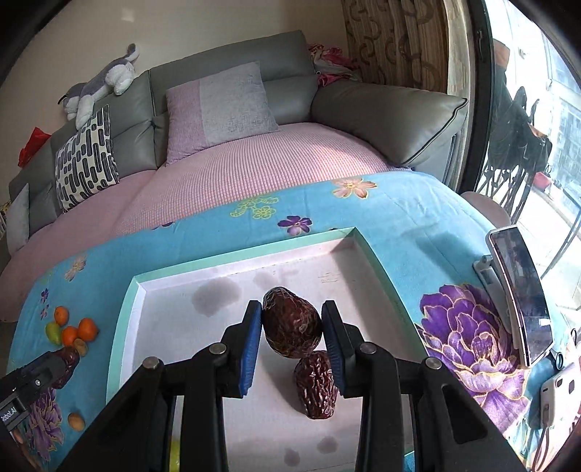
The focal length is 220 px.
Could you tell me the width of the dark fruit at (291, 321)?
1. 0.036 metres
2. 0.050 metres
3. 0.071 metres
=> 1
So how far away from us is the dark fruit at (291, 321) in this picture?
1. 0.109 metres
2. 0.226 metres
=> 1
